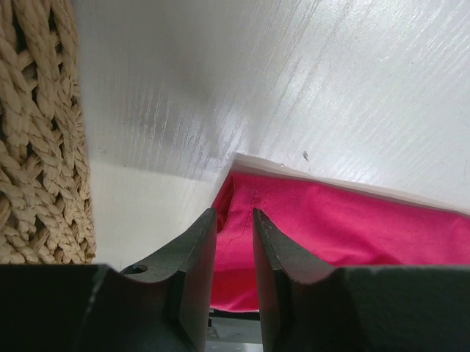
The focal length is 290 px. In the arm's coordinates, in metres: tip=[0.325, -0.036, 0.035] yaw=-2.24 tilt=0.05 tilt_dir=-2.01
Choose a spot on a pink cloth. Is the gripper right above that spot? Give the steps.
Pink cloth: at (346, 227)
Going straight down, the gripper lands at: (232, 188)
Offset right in the picture ≈ 0.072 m
Offset up in the picture ≈ -0.033 m
Picture right, in the arm's axes = (cos(yaw), sin(yaw)) = (cos(-2.24), sin(-2.24)) = (-0.620, -0.784)
Picture up, in the arm's axes = (-sin(yaw), cos(yaw)) = (0.784, -0.620)
Move = offset right × picture right + offset up × picture up = 0.072 × (-0.620, -0.784) + (-0.033) × (0.784, -0.620) = (-0.071, -0.036) m
Goal = tip + move = (0.325, -0.036) + (-0.071, -0.036) = (0.254, -0.072) m
Length of the move = √((-0.071)² + (-0.036)²) = 0.080 m
Lined up (within 0.02 m)? 0.080 ≥ 0.02, so no
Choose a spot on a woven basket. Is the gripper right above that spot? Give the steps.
Woven basket: at (46, 223)
Going straight down, the gripper lands at: (232, 188)
Offset right in the picture ≈ -0.074 m
Offset up in the picture ≈ 0.029 m, after correcting for the viewing angle (in raw pixels, the point is below the landing spot)
Picture right, in the arm's axes = (cos(yaw), sin(yaw)) = (cos(-2.24), sin(-2.24)) = (-0.620, -0.784)
Picture up, in the arm's axes = (-sin(yaw), cos(yaw)) = (0.784, -0.620)
Move = offset right × picture right + offset up × picture up = -0.074 × (-0.620, -0.784) + 0.029 × (0.784, -0.620) = (0.069, 0.040) m
Goal = tip + move = (0.325, -0.036) + (0.069, 0.040) = (0.394, 0.004) m
Length of the move = √(0.069² + 0.040²) = 0.080 m
Lined up (within 0.02 m)? 0.080 ≥ 0.02, so no
